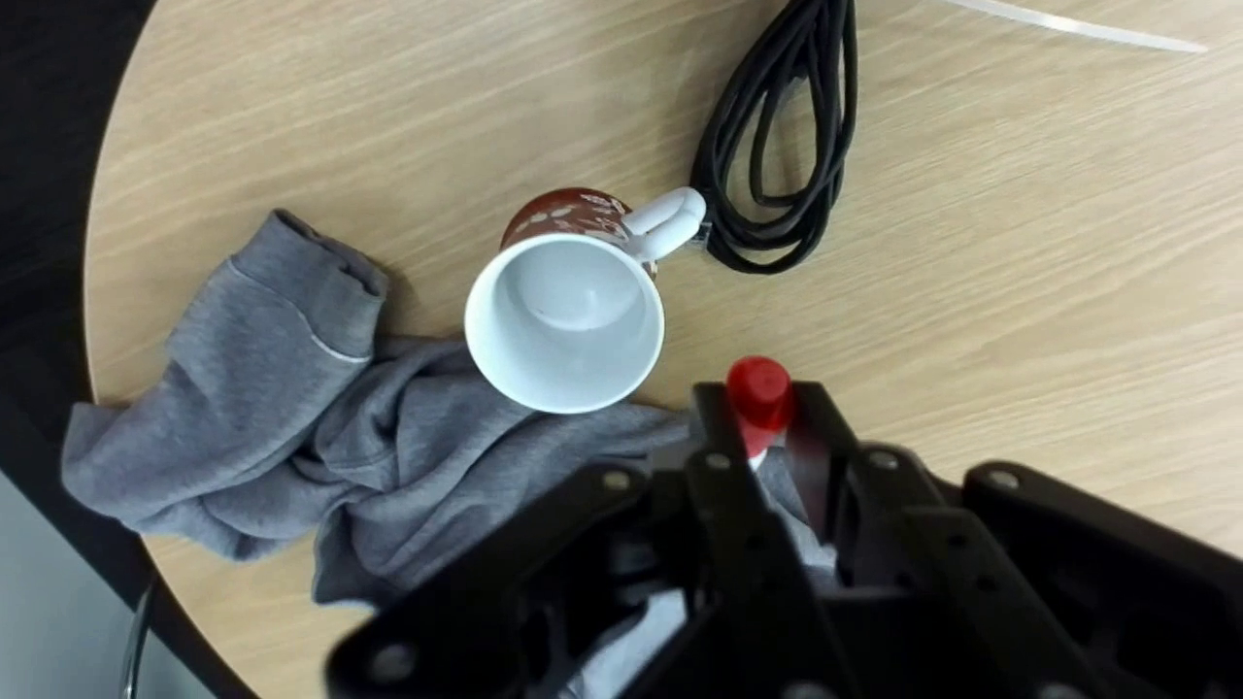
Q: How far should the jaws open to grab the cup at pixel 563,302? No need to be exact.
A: 83mm
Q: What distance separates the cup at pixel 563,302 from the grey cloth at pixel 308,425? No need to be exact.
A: 164mm
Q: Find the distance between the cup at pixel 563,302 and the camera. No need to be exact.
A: 414mm
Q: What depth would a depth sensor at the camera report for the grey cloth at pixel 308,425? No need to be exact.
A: 413mm
